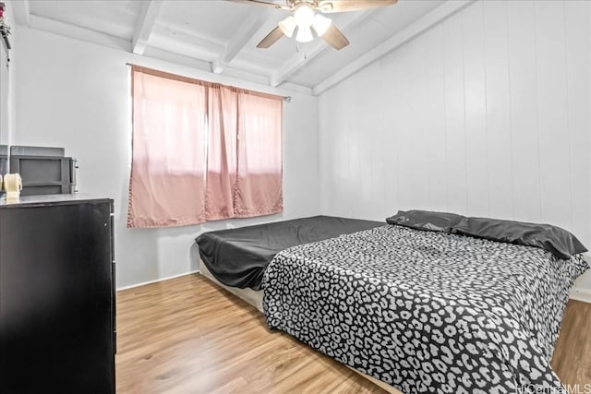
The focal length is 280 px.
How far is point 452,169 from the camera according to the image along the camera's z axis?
3.11 meters

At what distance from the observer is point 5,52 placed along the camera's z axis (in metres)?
1.60

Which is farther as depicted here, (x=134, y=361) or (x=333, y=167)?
(x=333, y=167)

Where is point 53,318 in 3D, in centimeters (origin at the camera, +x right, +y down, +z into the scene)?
(-92, 46, 105)

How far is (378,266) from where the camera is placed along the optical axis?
5.66 feet

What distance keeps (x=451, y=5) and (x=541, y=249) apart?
255 centimetres

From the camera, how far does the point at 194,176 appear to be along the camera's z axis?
10.6 ft

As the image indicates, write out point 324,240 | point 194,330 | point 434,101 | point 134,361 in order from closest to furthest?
point 134,361
point 194,330
point 324,240
point 434,101

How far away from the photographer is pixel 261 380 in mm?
1514

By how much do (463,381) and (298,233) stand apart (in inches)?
82.0

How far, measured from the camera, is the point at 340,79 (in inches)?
163

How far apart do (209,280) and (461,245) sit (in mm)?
2502

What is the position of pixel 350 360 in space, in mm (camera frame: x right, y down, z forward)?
(310, 923, 1558)

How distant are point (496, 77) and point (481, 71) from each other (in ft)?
0.53

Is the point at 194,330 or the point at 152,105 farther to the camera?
the point at 152,105

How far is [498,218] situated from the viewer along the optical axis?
2797 millimetres

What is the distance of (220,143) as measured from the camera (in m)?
3.45

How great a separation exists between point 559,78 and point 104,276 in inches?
143

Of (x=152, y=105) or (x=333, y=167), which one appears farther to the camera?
(x=333, y=167)

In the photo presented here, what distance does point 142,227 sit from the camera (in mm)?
2912

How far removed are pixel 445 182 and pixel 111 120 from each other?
144 inches

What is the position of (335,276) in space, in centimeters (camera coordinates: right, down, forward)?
(24, 48, 167)

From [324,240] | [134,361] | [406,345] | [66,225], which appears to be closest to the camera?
[66,225]
